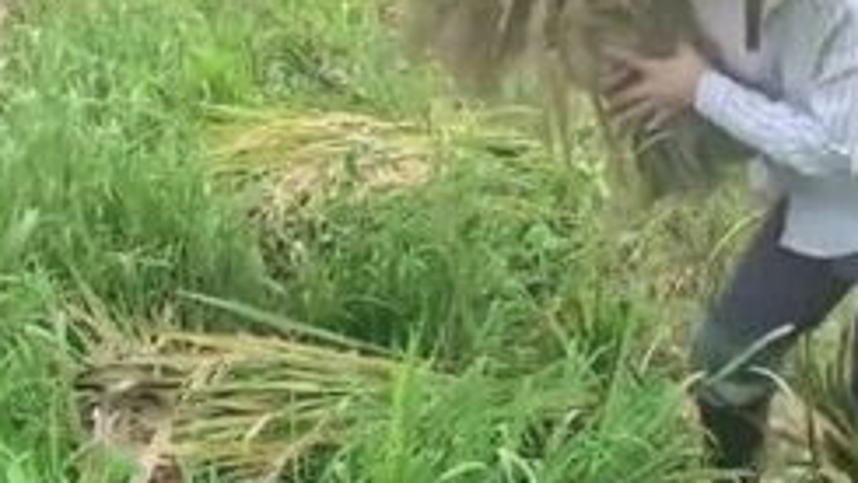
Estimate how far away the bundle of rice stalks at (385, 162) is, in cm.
275.8
